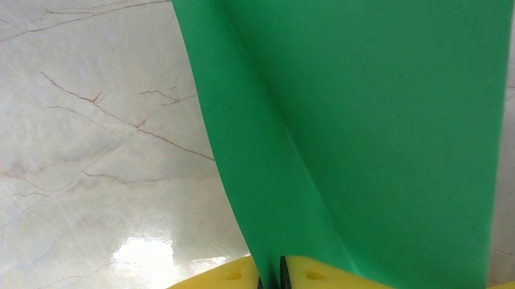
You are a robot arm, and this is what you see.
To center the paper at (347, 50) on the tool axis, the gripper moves 2 centimetres right and 5 centimetres up.
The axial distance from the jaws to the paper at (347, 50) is 4 centimetres.
